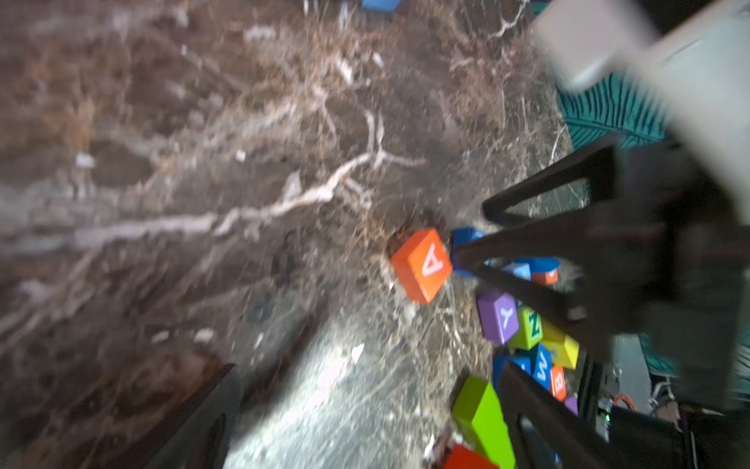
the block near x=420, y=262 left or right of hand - right
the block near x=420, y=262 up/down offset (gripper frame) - up 0.6 cm
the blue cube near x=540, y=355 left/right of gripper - right
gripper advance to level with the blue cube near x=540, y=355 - 9.0 cm
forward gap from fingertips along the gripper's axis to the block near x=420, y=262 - 6.0 cm
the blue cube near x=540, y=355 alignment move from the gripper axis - right 14.6 cm, then down 10.3 cm
